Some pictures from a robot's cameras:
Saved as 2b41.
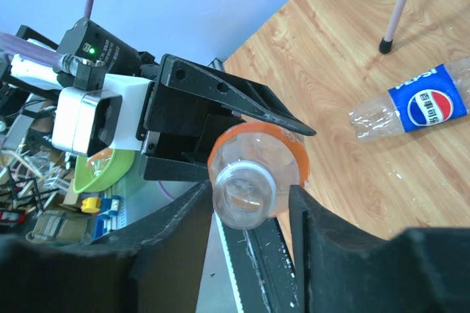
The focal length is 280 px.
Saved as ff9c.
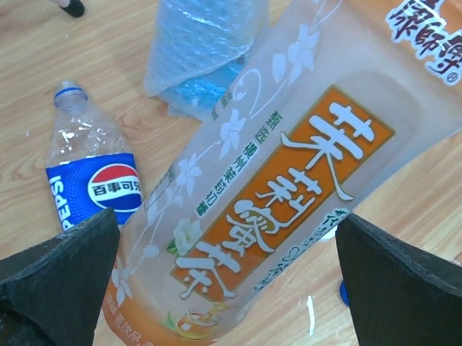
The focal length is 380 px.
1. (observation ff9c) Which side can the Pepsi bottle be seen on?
Left
